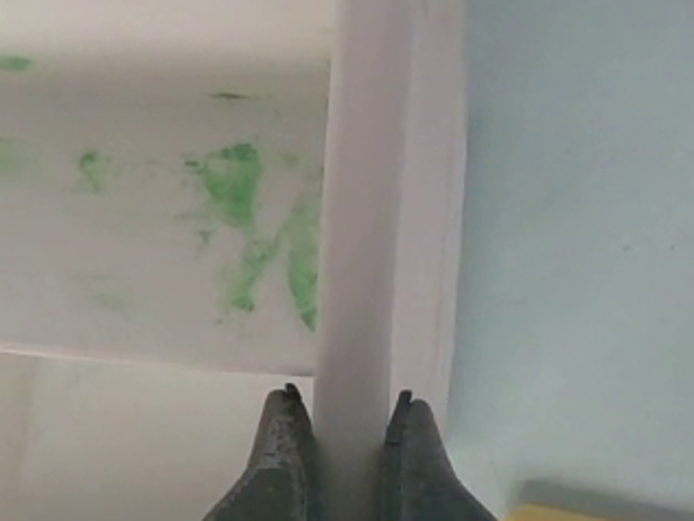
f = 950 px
<question>depth of the spot at <99, 99></question>
<answer>Its depth is about 19.5 cm.</answer>
<question>what is distance of the spot at <423, 449> to the camera</question>
<answer>11.6 cm.</answer>
<question>Please compare the spot at <101, 18> and the spot at <587, 368> and say which is nearer to the camera.</question>
<answer>The spot at <101, 18> is in front.</answer>
<question>the depth at the spot at <491, 235>?</question>
<answer>Roughly 37.4 cm.</answer>
